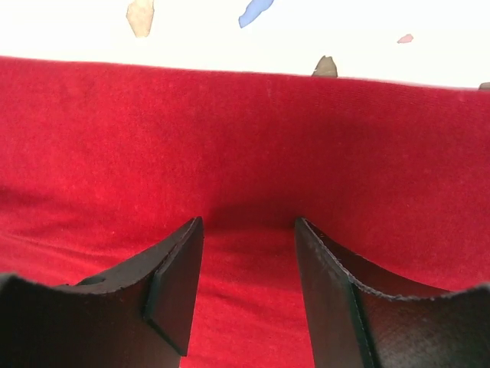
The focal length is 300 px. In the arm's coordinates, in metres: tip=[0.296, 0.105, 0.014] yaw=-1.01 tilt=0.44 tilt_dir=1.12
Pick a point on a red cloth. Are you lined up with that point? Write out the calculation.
Red cloth: at (118, 152)
Going straight down, the gripper lands at: (250, 219)
Error right in the image ≈ -0.069 m
Error up in the image ≈ 0.030 m
Image right, in the arm's axes = (cos(yaw), sin(yaw)) = (cos(-1.01), sin(-1.01)) = (0.532, -0.847)
Image up, in the arm's axes = (-sin(yaw), cos(yaw)) = (0.847, 0.532)
Move = error right · image right + error up · image up = -0.069 · (0.532, -0.847) + 0.030 · (0.847, 0.532) = (-0.011, 0.074) m
Target = tip + move = (0.296, 0.105) + (-0.011, 0.074) = (0.285, 0.179) m
Distance to move = √((-0.011)² + 0.074²) = 0.075 m
Lined up (within 0.02 m)? 0.075 ≥ 0.02, so no
